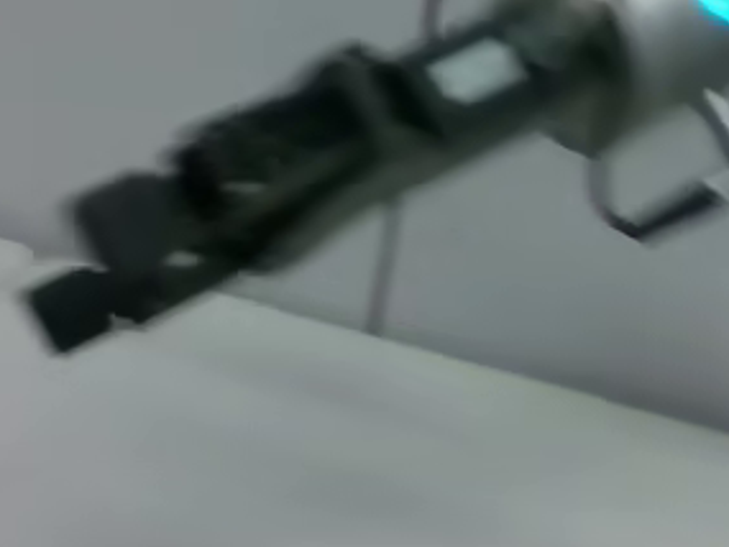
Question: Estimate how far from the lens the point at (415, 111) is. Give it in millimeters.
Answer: Around 423 mm.

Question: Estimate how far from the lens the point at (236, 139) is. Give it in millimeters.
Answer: Around 416 mm.

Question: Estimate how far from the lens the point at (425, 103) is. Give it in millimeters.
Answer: Around 423 mm.

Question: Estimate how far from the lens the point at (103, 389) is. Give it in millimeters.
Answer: Around 682 mm.

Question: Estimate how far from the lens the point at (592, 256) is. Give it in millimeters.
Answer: Around 781 mm.

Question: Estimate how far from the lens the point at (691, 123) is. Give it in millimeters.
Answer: Around 750 mm.

